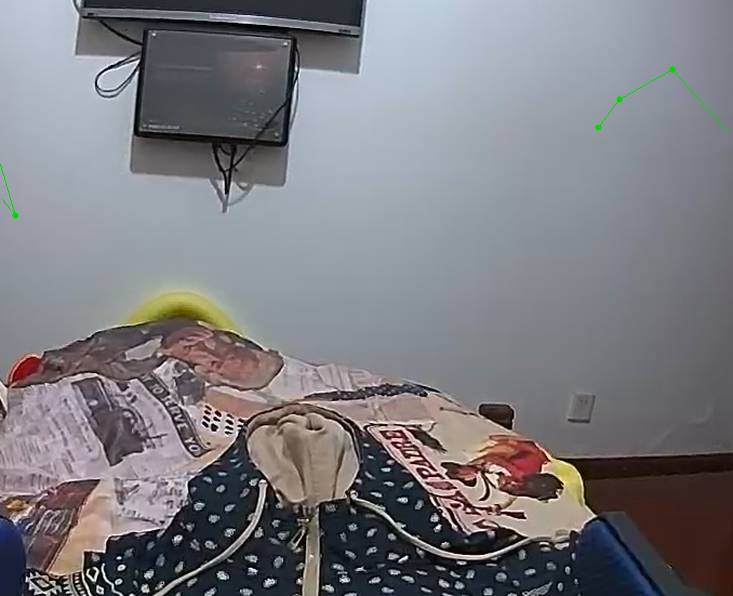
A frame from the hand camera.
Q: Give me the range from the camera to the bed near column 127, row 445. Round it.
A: ~0.8m
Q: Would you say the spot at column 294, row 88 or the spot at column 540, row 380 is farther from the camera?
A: the spot at column 540, row 380
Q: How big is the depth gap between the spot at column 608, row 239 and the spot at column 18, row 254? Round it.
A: ~0.4m
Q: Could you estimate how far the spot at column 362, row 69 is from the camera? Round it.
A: ~1.7m
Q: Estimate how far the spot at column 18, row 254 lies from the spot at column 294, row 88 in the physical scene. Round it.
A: ~0.9m
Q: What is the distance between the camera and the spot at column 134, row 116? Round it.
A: ~1.6m
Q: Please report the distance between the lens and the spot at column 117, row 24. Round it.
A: ~1.6m
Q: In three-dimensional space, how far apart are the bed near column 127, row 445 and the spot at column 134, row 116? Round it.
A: ~1.1m
